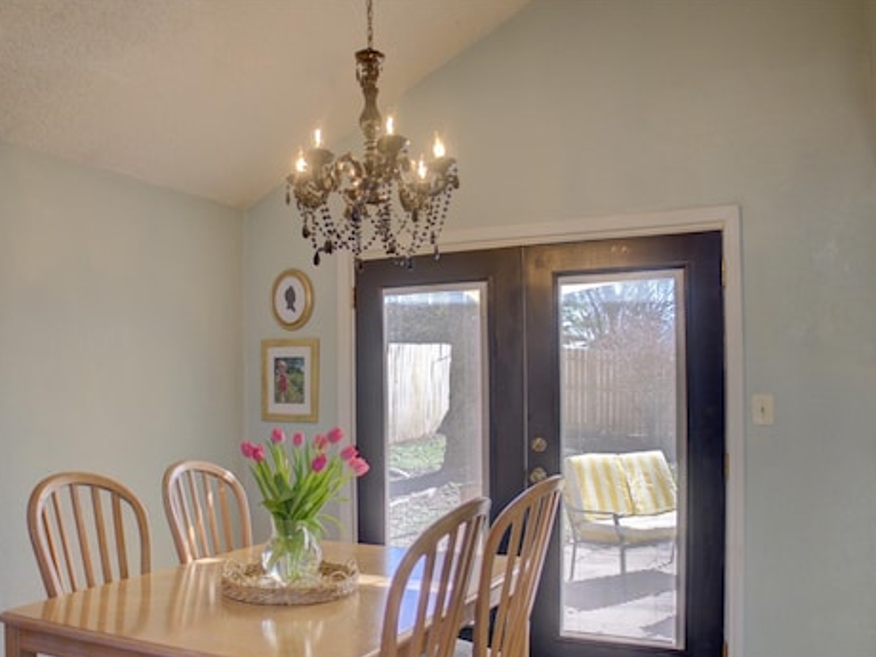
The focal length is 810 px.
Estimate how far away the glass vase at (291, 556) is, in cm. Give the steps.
Edges: (288, 521), (288, 584)
Actual size ~ 16.4 cm
Size in pixels = 584 - 521 = 63 px
Distance = focal length * actual size / size in pixels = 810 * 16.4 / 63 = 210.9 cm
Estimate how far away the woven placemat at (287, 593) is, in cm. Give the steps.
Edges: (220, 584), (358, 582)
Actual size ~ 34.9 cm
Size in pixels = sqrt((358 - 220)**2 + (584 - 582)**2) = 138 px
Distance = focal length * actual size / size in pixels = 810 * 34.9 / 138 = 204.8 cm
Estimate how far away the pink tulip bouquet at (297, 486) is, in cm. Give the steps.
Edges: (249, 468), (370, 468)
Actual size ~ 30.4 cm
Size in pixels = 370 - 249 = 121 px
Distance = focal length * actual size / size in pixels = 810 * 30.4 / 121 = 203.5 cm
